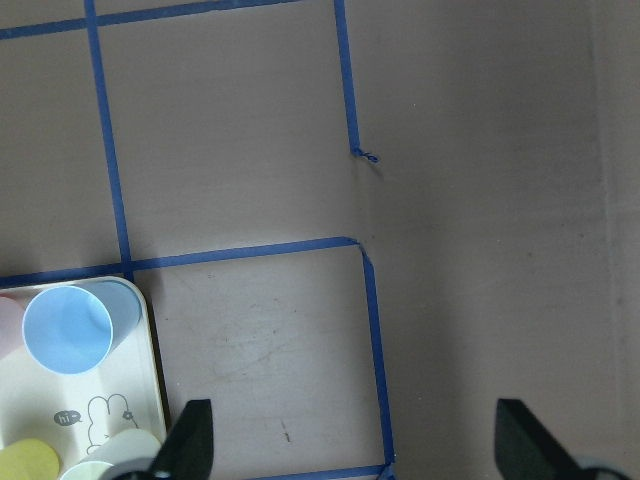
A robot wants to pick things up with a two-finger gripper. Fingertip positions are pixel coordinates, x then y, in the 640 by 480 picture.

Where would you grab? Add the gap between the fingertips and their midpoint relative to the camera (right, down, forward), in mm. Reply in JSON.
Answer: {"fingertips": [[62, 278], [108, 366]], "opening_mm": 90, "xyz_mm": [-215, 73, 420]}

